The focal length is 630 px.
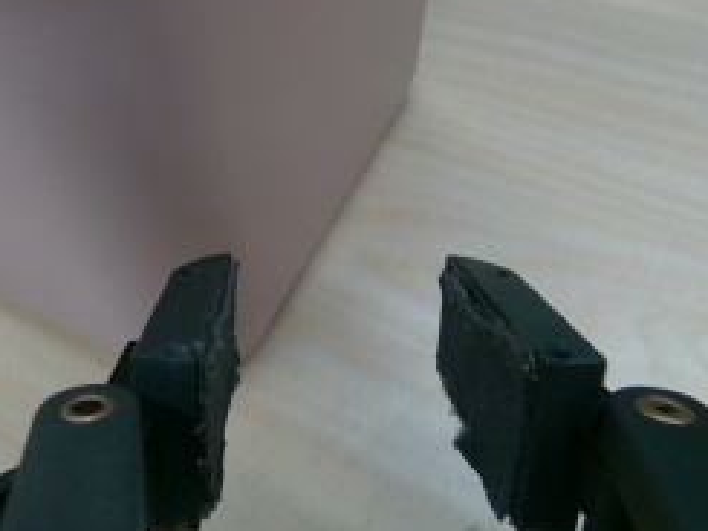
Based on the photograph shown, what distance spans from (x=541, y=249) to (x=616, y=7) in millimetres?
131

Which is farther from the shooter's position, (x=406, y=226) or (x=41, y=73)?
(x=406, y=226)

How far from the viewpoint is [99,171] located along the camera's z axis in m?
0.108

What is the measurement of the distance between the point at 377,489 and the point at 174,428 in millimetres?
91

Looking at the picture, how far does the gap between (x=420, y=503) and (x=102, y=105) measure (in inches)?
4.47

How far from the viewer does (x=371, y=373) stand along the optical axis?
171mm

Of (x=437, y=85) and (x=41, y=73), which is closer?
(x=41, y=73)

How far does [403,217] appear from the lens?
0.201 meters

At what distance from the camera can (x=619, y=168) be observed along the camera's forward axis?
0.214 meters

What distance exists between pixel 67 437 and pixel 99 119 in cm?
5.9

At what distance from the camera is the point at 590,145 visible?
220mm

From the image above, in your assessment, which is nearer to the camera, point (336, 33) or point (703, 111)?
point (336, 33)

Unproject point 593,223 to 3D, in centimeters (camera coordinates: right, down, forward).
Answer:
(7.2, -1.3, 20.1)

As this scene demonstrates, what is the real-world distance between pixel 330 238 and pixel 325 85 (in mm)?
54

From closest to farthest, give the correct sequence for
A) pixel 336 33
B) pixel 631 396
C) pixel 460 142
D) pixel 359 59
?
pixel 631 396 < pixel 336 33 < pixel 359 59 < pixel 460 142

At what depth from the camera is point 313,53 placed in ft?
0.449

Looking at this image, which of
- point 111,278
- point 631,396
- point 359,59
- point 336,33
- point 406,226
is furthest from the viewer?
point 406,226

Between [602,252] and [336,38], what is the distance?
102 millimetres

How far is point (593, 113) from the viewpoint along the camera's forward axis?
0.229 meters

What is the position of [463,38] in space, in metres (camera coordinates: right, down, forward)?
(0.042, -0.089, 0.253)

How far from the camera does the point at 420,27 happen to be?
0.715ft

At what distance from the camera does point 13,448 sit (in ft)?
0.500

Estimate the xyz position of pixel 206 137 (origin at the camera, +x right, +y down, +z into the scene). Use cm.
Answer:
(-2.8, -2.4, 11.6)
